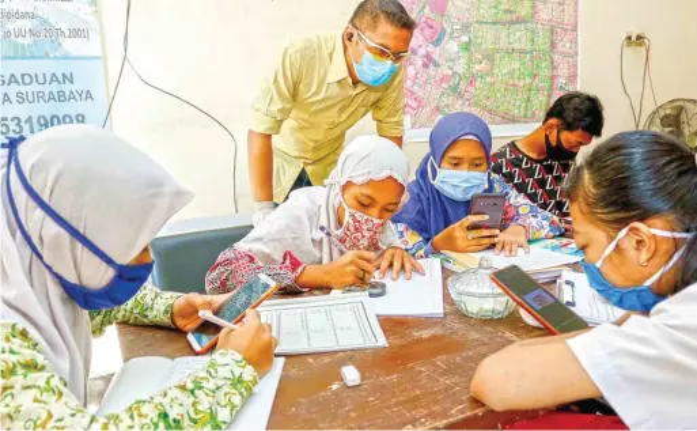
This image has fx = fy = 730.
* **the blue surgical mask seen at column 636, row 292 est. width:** 17 cm
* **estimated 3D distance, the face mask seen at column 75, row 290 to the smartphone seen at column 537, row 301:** 71 cm
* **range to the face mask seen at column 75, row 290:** 102 cm
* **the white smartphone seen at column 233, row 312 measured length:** 17 cm
